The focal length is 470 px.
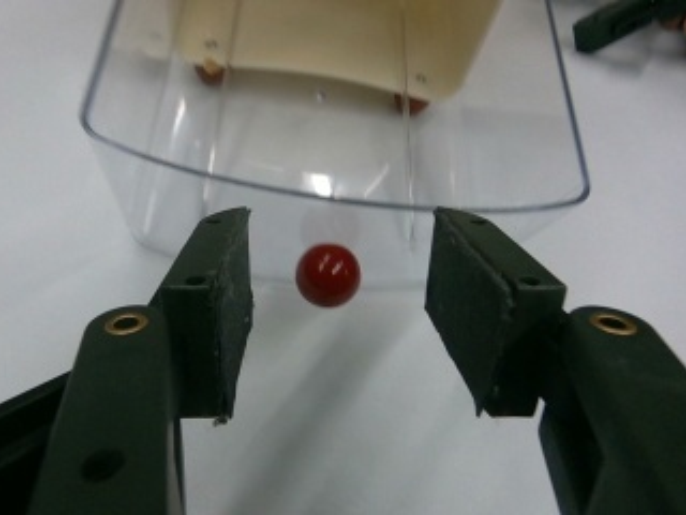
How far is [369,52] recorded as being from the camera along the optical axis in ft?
0.70

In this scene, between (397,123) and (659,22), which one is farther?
(659,22)

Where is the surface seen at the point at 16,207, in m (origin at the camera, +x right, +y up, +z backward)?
(-0.106, 0.016, -0.143)

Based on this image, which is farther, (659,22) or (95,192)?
(659,22)

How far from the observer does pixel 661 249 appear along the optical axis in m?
0.20

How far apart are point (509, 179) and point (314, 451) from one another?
15.8cm

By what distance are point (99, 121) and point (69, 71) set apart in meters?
0.03

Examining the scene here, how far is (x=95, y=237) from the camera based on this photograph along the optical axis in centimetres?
14.4

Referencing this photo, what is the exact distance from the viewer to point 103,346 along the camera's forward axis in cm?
6.6

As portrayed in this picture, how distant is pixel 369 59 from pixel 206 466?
180 mm

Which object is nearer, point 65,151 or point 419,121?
point 65,151

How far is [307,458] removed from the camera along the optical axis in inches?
4.74

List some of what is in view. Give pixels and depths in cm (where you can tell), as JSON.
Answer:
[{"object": "clear plastic drawer", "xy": [176, 162]}, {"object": "red knob", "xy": [329, 275], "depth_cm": 10.3}]

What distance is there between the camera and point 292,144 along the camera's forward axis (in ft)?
0.67

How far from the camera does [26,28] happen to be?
192 mm

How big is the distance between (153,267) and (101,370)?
0.286ft

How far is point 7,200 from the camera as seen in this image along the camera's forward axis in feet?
0.47

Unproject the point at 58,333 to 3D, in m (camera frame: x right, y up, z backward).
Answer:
(-0.081, -0.022, -0.126)
